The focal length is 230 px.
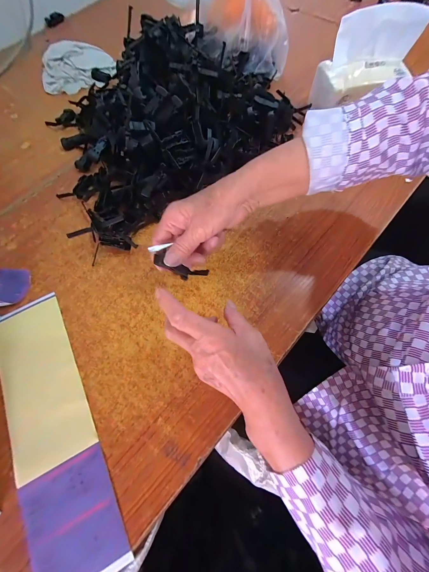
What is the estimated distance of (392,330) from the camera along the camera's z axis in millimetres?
296

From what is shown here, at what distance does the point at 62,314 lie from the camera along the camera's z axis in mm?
329

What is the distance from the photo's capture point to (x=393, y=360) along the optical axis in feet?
0.877

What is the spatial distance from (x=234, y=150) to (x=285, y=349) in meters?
0.317

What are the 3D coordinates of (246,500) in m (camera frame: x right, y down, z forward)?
(0.055, 0.371, 0.394)

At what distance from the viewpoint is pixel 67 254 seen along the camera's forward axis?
369 millimetres

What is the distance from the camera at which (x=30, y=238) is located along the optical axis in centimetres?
37.9

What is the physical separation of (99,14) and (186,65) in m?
0.566

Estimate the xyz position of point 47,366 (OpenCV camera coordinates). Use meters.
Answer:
(-0.222, 0.107, 0.303)

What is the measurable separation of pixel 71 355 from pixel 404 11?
688 millimetres

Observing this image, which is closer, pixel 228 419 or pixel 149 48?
pixel 228 419

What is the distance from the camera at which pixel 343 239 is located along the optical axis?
13.95 inches

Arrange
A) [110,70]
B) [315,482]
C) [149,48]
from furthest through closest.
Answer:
[110,70] → [149,48] → [315,482]

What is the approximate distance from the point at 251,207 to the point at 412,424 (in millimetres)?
272

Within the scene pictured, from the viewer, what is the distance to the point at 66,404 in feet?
0.942

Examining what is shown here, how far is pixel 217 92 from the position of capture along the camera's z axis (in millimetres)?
412

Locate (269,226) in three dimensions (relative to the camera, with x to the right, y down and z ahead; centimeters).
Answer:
(9.0, -9.8, 37.2)

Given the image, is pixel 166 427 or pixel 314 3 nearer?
pixel 166 427

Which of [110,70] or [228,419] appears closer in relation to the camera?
[228,419]

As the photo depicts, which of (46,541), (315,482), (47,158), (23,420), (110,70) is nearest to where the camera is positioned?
(315,482)

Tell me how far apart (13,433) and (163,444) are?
0.182 m

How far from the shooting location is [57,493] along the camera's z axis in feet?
0.827

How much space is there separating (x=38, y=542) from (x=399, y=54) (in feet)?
2.661
